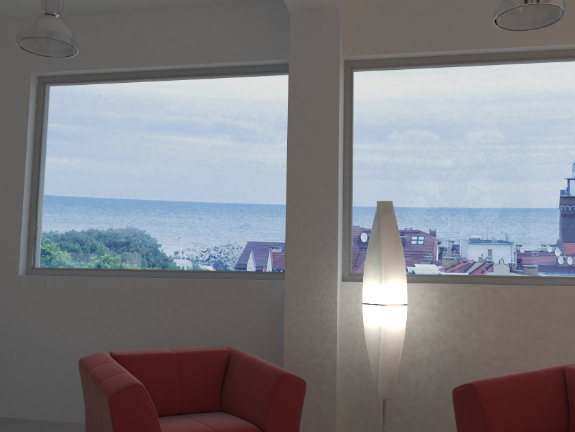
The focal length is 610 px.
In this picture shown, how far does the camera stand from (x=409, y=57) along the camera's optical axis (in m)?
4.85

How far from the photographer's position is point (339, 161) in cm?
463

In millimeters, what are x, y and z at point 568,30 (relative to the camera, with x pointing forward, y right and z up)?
(4536, 2114, 1394)

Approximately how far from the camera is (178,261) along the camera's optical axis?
513cm

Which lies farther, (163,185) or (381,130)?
(163,185)

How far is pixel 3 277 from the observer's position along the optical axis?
5.30 metres

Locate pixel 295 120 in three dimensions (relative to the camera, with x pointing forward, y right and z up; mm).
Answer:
(4695, 59, 742)

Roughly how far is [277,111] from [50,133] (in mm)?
2110

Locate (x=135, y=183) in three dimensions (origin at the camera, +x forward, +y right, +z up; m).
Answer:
(5.27, -1.32, 0.28)

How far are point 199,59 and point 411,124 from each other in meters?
1.86

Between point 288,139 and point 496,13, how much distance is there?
6.01ft

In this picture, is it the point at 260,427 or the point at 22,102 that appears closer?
the point at 260,427

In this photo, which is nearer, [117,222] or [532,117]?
[532,117]

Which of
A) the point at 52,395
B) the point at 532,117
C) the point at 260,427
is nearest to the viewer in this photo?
the point at 260,427

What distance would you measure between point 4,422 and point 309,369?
2610 millimetres

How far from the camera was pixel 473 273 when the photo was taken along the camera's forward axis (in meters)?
4.63

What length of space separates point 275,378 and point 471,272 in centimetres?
190

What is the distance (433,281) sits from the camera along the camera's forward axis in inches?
183

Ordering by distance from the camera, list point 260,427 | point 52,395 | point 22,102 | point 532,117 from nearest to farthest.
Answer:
point 260,427 < point 532,117 < point 52,395 < point 22,102

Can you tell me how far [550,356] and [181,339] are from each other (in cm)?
281

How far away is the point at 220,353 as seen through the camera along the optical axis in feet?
13.5

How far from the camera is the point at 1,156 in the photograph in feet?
17.8

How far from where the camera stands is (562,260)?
4509 mm
